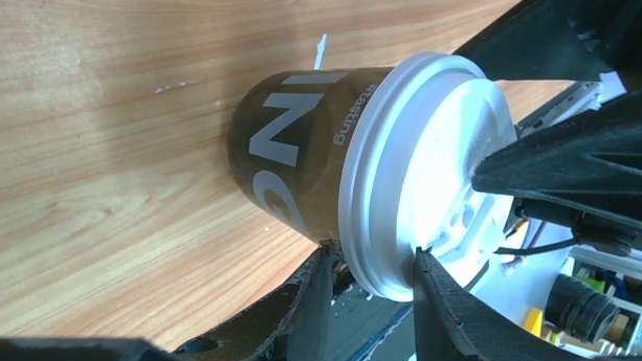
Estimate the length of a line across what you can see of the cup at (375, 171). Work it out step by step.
Actual span ≈ 7.9 cm
Edges: (361, 68), (394, 299)
Apparent span = √((394 - 361)² + (299 - 68)²) = 233 px
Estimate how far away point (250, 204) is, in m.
0.218
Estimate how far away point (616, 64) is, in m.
0.194
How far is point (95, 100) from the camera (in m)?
0.153
